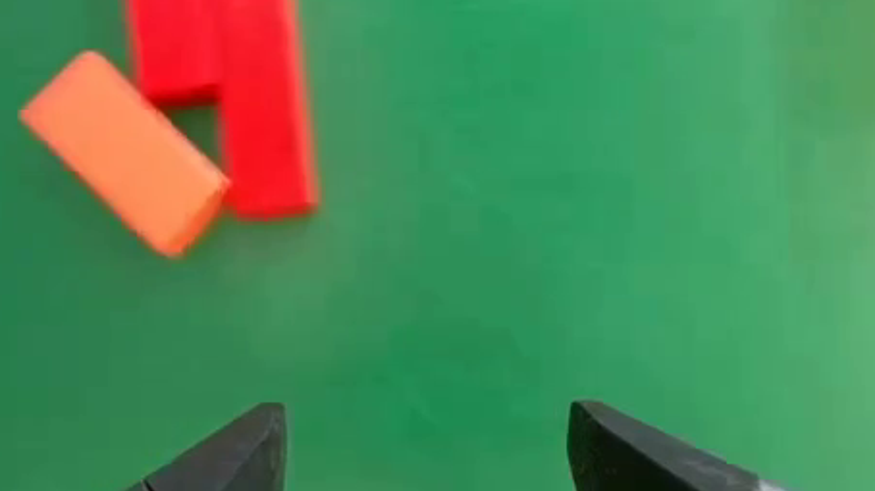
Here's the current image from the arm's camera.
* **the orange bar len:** 2.8 inches
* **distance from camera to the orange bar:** 8.1 inches
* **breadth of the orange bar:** 1.4 inches
